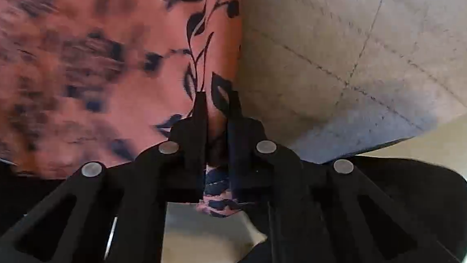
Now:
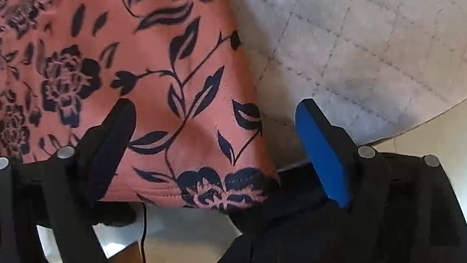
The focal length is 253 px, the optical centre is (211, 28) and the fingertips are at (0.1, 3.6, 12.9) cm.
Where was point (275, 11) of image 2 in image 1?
[306, 8]
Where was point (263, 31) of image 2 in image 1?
[293, 28]
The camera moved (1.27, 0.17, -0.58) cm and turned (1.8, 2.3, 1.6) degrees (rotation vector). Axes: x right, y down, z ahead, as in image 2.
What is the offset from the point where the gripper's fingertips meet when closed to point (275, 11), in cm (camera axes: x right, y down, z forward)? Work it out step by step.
Same point in image 1: (306, 8)
Lens distortion: too large to triangulate
Depth ~ 17.0 cm
Right of the camera = (x - centre x) * depth / focal length = (275 - 211) * 17.0 / 253 = 4.3 cm
Down from the camera = (y - centre y) * depth / focal length = (11 - 28) * 17.0 / 253 = -1.1 cm
From the fingertips = (right, down, depth) - fingertips = (4.3, -1.1, 17.0) - (0.1, 3.6, 12.9) = (4.2, -4.7, 4.1) cm
Would closing now pinch that exact spot? no
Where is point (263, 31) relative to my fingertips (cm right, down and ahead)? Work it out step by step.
Same point in image 1: (293, 28)
Lens distortion: too large to triangulate
Depth ~ 16.7 cm
Right of the camera = (x - centre x) * depth / focal length = (263 - 211) * 16.7 / 253 = 3.4 cm
Down from the camera = (y - centre y) * depth / focal length = (31 - 28) * 16.7 / 253 = 0.2 cm
From the fingertips = (right, down, depth) - fingertips = (3.4, 0.2, 16.7) - (0.1, 3.6, 12.9) = (3.3, -3.4, 3.8) cm
Would closing now pinch that exact spot? no
